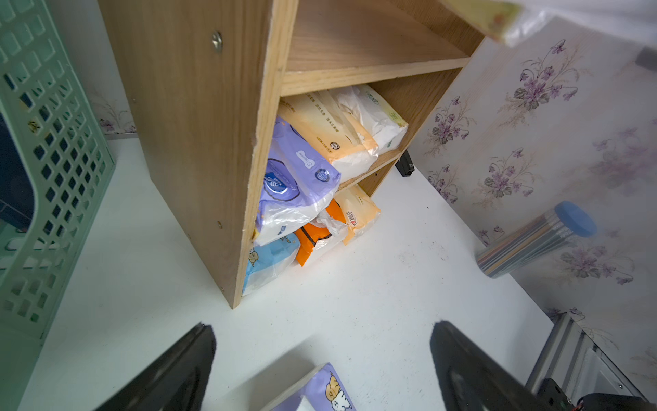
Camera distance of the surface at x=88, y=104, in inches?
Maybe 12.2 inches.
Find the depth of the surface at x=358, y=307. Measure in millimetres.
The surface at x=358, y=307 sits about 400 millimetres away.
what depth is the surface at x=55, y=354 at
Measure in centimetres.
Roughly 25.2 centimetres from the viewpoint.
